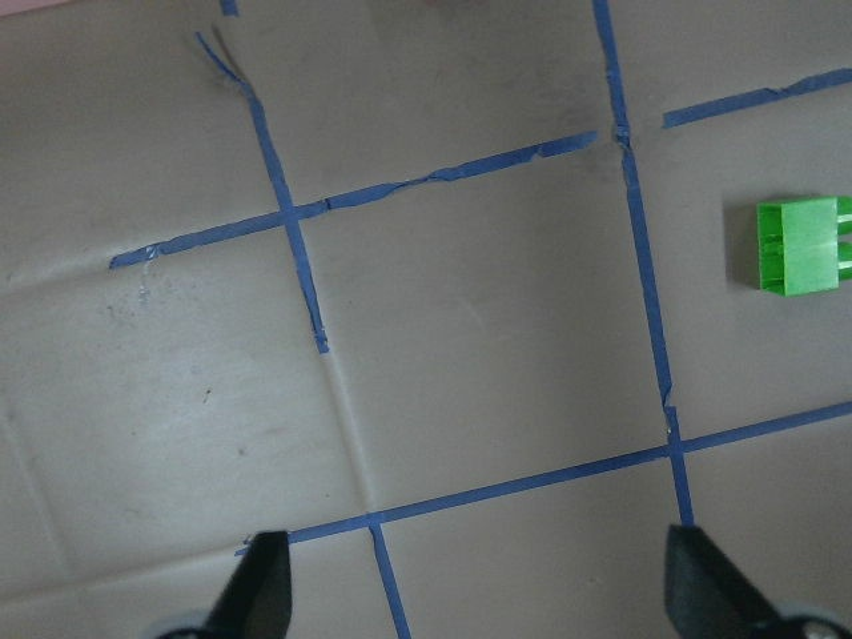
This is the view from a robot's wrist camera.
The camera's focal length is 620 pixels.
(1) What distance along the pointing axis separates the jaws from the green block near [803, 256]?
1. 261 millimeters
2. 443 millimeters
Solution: 1
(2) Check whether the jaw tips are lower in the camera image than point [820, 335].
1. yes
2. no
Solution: 1
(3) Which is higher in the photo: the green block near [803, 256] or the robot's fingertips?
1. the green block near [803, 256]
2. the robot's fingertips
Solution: 1
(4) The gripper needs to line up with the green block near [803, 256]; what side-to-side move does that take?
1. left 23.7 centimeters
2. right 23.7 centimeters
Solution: 2
